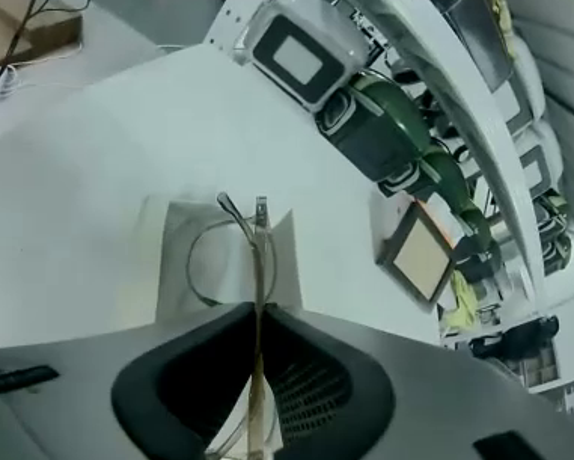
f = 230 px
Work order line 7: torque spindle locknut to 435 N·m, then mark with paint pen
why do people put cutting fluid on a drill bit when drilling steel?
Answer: It cools and lubricates the cutting edge, so the bit stays sharp longer and cuts cleaner.
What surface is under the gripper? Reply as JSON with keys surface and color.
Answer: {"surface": "smooth flat surface, like a tabletop", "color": "white"}
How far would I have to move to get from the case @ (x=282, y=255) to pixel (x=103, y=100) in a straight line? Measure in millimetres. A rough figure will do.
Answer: 200
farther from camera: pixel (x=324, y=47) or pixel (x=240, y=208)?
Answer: pixel (x=324, y=47)
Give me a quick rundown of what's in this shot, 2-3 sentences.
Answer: A gripper with two dark fingers is holding a pair of glasses by a thin temple arm, above a white surface. Off to the right there's a row of dark green and grey containers or devices, a brown-framed square item and a curved white edge. Some yellow and black fabric-like items sit further back on the right.
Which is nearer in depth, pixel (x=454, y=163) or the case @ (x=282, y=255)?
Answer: case @ (x=282, y=255)
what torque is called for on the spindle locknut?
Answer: The spindle locknut gets torqued to 435 N·m.
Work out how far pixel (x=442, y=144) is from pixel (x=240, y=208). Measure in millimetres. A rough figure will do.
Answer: 765
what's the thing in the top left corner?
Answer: a brown cardboard box
